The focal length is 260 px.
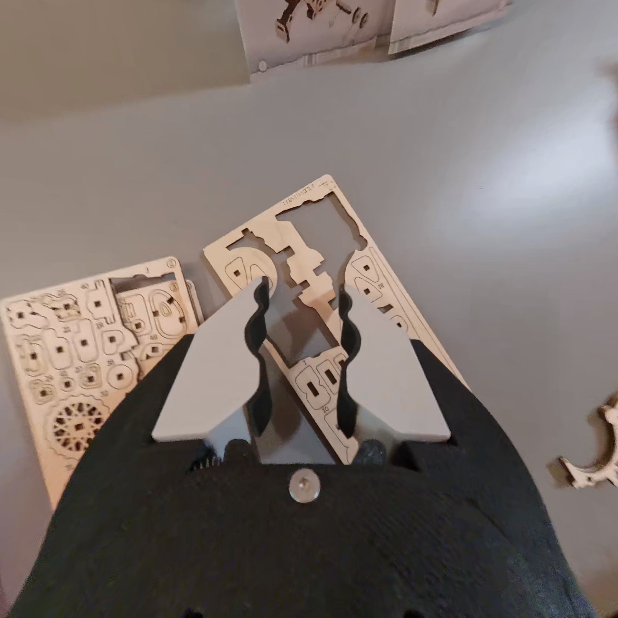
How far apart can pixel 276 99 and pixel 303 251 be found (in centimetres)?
9.7

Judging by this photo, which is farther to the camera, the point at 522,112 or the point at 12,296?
the point at 522,112

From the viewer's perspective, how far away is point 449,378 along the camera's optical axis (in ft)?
0.255

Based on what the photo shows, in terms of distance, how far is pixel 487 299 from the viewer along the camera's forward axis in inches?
6.63

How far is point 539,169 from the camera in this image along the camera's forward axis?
0.575 ft

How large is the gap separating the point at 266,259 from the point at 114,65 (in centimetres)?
14.4

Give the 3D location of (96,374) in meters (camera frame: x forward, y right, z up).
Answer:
(0.137, -0.112, -0.035)

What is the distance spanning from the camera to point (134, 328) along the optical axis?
0.460 ft

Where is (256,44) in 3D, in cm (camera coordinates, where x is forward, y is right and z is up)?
(14.5, -3.0, 14.8)

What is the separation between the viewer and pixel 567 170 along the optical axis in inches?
6.96

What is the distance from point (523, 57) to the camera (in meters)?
0.177

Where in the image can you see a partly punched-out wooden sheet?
[337,254]

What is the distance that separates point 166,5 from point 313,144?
0.120 metres

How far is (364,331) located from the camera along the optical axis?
97 mm

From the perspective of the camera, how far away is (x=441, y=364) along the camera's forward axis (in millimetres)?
83

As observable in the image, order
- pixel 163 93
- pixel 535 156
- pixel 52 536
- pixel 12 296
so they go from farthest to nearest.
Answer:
pixel 535 156 > pixel 163 93 > pixel 12 296 > pixel 52 536

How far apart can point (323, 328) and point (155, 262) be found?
0.327 ft

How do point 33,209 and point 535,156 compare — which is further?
point 535,156

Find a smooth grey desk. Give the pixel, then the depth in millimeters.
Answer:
(435, 150), 169 millimeters
